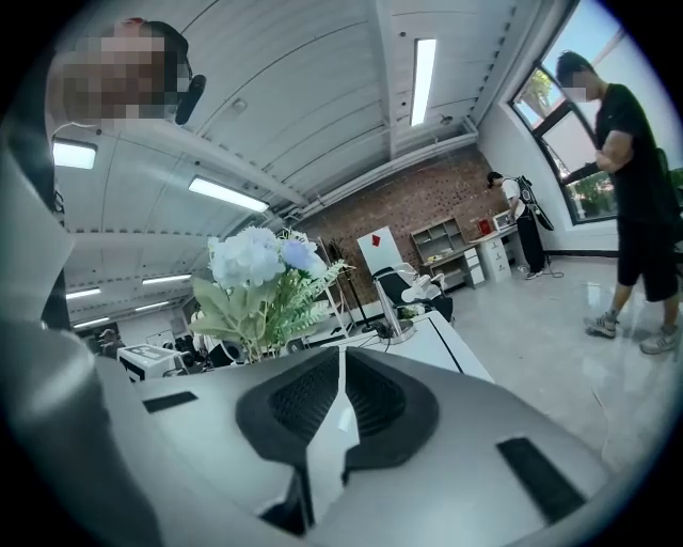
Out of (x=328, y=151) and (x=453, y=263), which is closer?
(x=328, y=151)

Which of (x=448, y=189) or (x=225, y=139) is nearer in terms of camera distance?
(x=225, y=139)

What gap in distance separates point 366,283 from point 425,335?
101.84 inches

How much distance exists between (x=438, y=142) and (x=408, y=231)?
1.708 meters

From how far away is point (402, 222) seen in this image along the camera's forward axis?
9.252 feet

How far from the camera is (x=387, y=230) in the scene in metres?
2.336

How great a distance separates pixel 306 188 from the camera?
2.876m

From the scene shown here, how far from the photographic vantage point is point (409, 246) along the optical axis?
2819mm

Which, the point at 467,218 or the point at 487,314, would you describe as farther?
the point at 467,218

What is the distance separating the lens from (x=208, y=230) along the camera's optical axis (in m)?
2.534

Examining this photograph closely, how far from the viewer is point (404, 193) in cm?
276.0

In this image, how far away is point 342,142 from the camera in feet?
6.638

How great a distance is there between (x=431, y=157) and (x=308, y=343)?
4292 millimetres

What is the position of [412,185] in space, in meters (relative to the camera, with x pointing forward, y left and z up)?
(2.707, -1.312, 1.606)

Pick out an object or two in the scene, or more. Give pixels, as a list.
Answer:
- flowers (261, 281)

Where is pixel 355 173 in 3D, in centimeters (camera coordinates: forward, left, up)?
(299.6, -26.3, 197.3)

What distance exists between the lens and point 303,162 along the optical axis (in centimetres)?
215.5

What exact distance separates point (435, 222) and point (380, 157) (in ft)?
5.328
